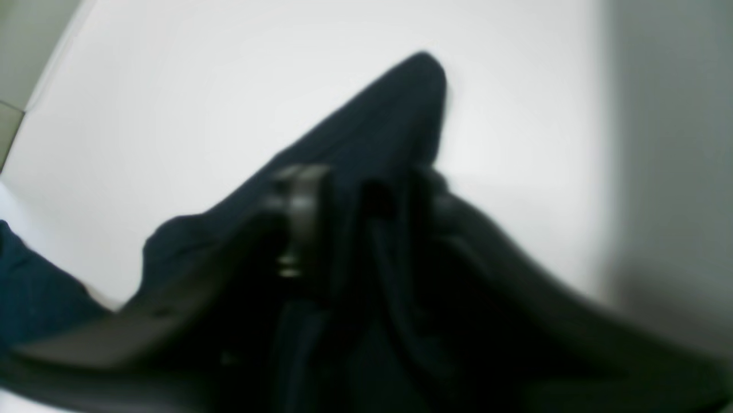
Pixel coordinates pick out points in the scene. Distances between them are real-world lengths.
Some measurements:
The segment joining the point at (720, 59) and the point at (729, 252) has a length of 50 millimeters.
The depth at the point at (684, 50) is 83 millimeters.
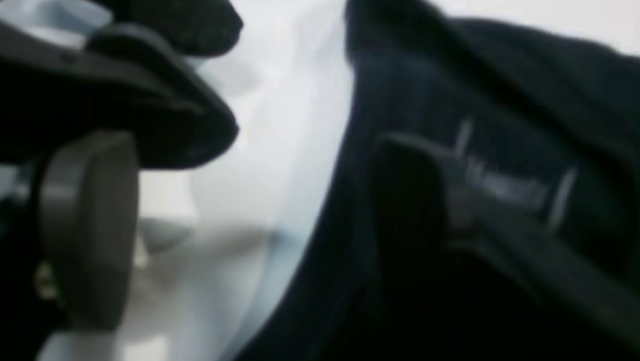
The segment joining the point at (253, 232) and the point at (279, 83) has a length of 58 millimeters.
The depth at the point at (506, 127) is 149 millimeters.
